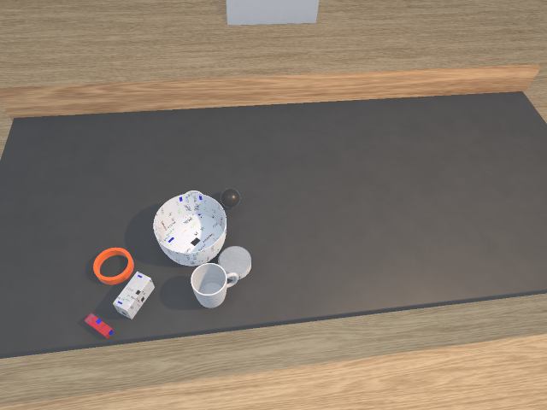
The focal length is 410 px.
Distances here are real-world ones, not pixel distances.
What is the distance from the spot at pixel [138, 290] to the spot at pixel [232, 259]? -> Around 23.6 cm
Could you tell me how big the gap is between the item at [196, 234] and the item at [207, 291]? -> Around 3.7 cm
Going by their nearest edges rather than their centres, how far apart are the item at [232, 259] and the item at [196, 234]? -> Around 0.8 cm
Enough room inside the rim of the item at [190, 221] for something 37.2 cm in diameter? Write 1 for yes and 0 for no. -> 0
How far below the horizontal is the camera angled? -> Around 54 degrees
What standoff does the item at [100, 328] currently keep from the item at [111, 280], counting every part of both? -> Around 8.4 cm
